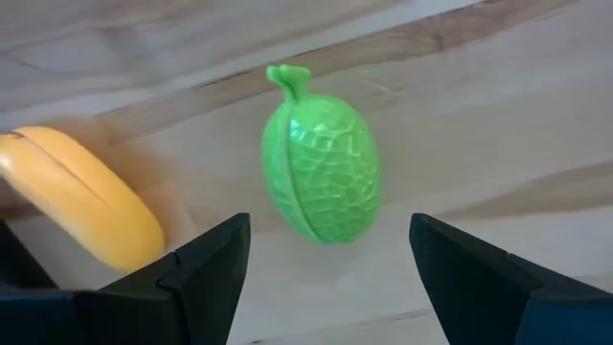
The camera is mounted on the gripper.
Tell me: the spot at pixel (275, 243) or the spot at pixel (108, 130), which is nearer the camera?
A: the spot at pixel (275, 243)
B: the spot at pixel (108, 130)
B
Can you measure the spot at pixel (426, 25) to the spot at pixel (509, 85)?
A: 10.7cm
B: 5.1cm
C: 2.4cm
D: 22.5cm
B
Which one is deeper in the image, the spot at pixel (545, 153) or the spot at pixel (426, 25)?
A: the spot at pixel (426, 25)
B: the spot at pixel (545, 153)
B
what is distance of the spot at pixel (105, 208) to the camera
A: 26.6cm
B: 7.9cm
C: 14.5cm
C
